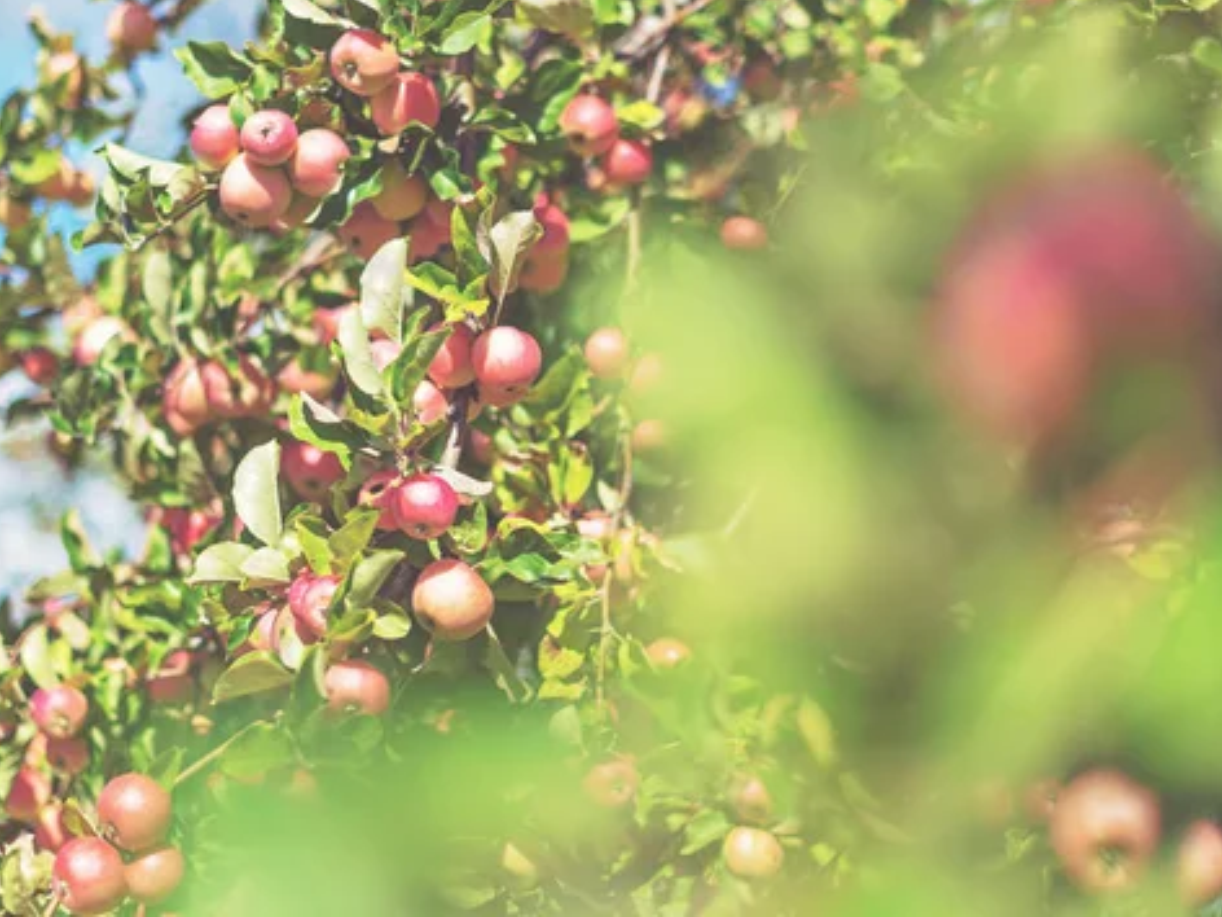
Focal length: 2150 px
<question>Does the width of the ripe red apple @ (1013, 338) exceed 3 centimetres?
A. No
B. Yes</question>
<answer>B</answer>
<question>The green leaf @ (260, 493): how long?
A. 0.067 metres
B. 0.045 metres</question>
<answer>A</answer>
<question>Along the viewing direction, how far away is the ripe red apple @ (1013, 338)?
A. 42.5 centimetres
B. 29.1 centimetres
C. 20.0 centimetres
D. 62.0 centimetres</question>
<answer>D</answer>
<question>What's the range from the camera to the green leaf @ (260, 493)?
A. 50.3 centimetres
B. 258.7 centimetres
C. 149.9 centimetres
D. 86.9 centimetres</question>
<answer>C</answer>
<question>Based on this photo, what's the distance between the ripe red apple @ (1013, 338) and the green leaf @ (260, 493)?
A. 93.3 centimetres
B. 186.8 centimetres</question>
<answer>A</answer>
